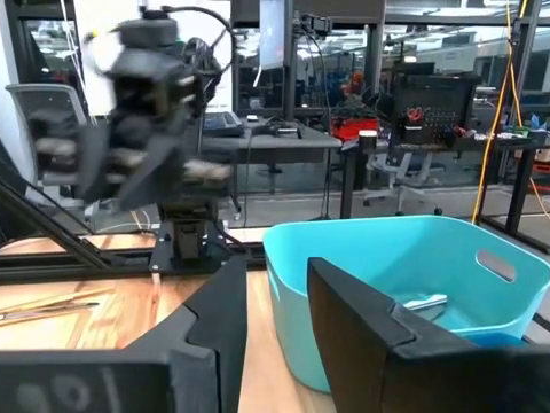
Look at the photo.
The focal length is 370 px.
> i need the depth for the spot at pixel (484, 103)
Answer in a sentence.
Measured from the camera, the spot at pixel (484, 103) is 2345 mm away.
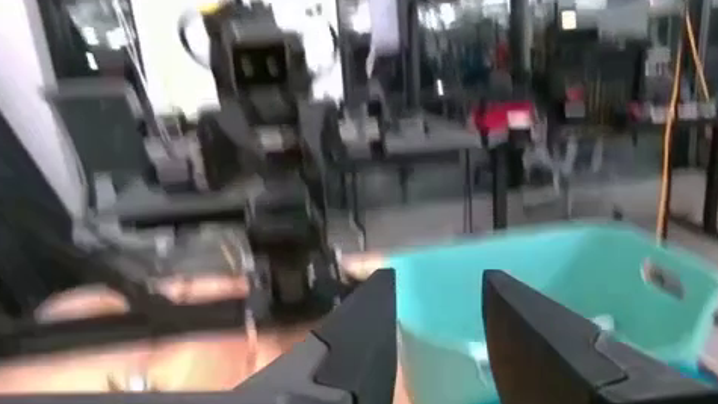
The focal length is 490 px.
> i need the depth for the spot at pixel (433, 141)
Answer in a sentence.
Measured from the camera, the spot at pixel (433, 141) is 1024 mm away.
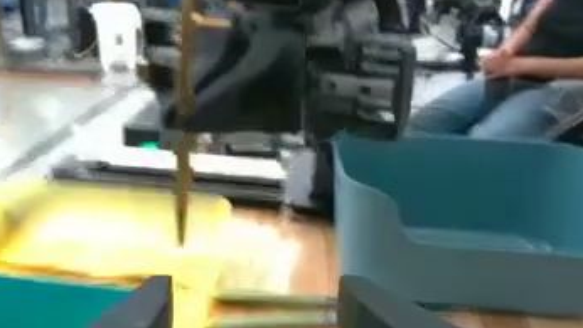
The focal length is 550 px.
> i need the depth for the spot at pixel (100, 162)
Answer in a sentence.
Measured from the camera, the spot at pixel (100, 162) is 767 mm away.
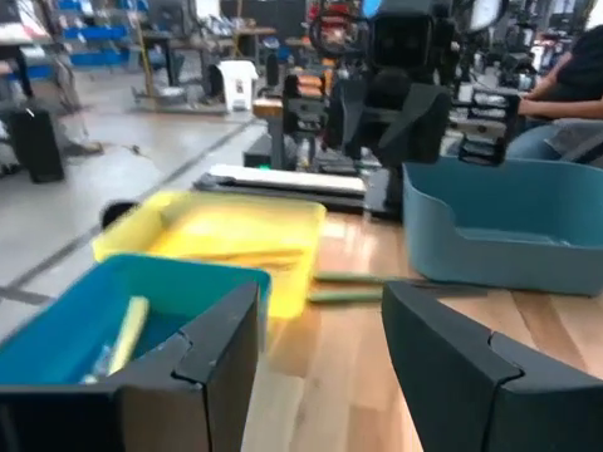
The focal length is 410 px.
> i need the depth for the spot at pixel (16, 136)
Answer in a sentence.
Measured from the camera, the spot at pixel (16, 136) is 3081 mm away.
